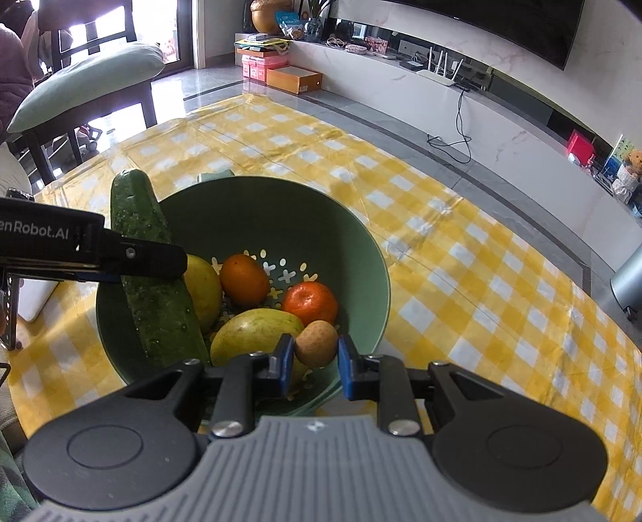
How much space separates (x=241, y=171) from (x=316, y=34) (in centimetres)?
184.9

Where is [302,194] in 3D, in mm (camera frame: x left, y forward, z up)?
(11, 243, 62)

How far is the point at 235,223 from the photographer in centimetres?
26.2

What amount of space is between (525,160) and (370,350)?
150.5 centimetres

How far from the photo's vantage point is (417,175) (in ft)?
1.37

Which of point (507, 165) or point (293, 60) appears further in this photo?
point (293, 60)

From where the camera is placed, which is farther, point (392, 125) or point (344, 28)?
point (344, 28)

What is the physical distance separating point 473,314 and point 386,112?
1.57m

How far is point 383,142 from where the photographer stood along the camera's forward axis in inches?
51.53

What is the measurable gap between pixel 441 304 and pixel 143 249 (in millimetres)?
261

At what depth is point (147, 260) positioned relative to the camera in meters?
0.12

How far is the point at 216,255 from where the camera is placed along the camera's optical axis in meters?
0.27

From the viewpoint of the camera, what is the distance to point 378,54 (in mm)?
1446

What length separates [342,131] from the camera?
1.573 ft

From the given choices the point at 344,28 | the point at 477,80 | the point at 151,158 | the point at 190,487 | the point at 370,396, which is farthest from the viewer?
the point at 344,28

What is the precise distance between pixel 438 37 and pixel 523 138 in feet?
2.50

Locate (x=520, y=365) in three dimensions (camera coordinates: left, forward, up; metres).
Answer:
(-0.207, 0.243, -0.096)

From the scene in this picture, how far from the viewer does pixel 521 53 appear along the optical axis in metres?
0.96

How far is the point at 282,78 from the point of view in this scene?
160.5 centimetres

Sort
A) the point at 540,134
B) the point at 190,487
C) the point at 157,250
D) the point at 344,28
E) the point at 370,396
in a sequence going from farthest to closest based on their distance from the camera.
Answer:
the point at 344,28 → the point at 540,134 → the point at 157,250 → the point at 370,396 → the point at 190,487

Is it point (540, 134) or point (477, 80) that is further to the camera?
point (477, 80)

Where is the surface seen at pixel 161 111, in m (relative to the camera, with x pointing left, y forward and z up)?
(0.929, 1.451, 0.951)

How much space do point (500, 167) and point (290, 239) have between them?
1451mm
